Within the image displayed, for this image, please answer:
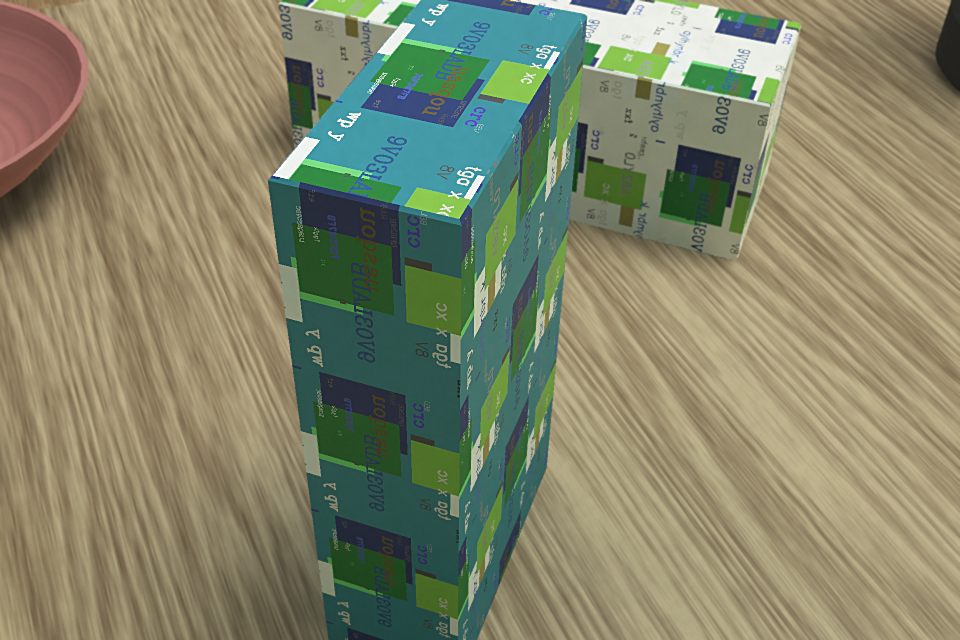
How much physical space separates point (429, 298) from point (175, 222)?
280mm

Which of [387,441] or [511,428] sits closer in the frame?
[387,441]

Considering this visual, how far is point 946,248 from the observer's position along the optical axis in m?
0.470

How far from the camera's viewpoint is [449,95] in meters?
0.239

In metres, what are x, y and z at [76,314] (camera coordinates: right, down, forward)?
(-0.154, -0.002, 0.431)

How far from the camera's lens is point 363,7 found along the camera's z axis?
1.510 feet

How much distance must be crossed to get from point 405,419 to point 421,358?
0.021 m

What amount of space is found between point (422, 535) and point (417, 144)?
101 mm

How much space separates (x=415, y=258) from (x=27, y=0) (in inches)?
97.19

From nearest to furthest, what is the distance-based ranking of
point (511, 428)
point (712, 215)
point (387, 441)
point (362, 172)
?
point (362, 172)
point (387, 441)
point (511, 428)
point (712, 215)

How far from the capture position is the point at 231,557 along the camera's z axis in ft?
1.151

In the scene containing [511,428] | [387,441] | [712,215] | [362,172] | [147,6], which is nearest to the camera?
[362,172]

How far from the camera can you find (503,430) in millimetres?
292

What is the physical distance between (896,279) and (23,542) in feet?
1.106

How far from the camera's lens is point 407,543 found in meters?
0.280

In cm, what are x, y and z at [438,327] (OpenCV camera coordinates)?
(-0.8, 0.2, 22.7)

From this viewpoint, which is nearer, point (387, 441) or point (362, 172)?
point (362, 172)

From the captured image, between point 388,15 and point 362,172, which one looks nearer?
point 362,172

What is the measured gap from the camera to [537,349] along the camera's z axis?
31.0cm

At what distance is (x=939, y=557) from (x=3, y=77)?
17.47 inches

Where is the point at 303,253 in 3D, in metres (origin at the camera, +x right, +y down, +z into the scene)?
(-0.035, -0.013, 0.226)

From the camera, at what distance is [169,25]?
23.51 inches

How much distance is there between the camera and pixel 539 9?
267 millimetres
